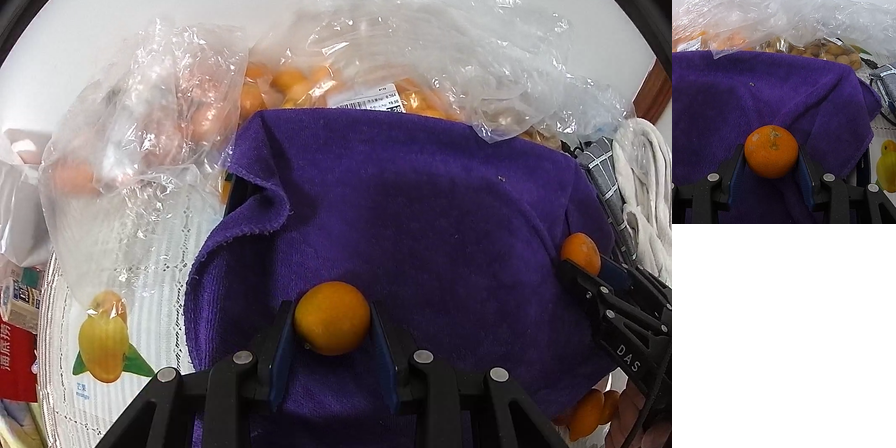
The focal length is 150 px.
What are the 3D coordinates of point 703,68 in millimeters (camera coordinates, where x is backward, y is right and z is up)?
(-181, -109, 60)

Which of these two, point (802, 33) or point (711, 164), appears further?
point (802, 33)

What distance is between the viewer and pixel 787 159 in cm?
9.9

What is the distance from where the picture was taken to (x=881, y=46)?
178 mm

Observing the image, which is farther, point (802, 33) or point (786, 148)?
point (802, 33)

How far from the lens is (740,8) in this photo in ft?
0.598

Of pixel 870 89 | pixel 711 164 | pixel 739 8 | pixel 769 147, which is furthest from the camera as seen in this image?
pixel 739 8

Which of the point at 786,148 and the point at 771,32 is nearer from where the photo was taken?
the point at 786,148

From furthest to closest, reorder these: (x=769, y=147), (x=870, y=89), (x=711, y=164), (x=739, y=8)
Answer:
1. (x=739, y=8)
2. (x=870, y=89)
3. (x=711, y=164)
4. (x=769, y=147)

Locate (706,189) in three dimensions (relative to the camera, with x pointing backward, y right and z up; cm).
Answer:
(-6.1, -3.7, -3.9)

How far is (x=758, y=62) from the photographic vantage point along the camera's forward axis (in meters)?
0.170

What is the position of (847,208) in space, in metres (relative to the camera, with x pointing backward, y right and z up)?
(-0.054, 0.030, -0.043)

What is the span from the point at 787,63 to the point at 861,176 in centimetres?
13.8

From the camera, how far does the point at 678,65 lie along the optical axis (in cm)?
18.2

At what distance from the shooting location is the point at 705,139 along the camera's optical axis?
137 mm

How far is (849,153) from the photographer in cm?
11.7

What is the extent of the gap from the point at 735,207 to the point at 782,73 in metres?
0.147

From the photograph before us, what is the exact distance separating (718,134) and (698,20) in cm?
19.2

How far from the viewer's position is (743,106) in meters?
0.161

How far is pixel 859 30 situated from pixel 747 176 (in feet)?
0.621

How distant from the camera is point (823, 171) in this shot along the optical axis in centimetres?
8.6

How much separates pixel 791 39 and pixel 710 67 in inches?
4.41

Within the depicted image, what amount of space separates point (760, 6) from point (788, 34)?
0.225 feet
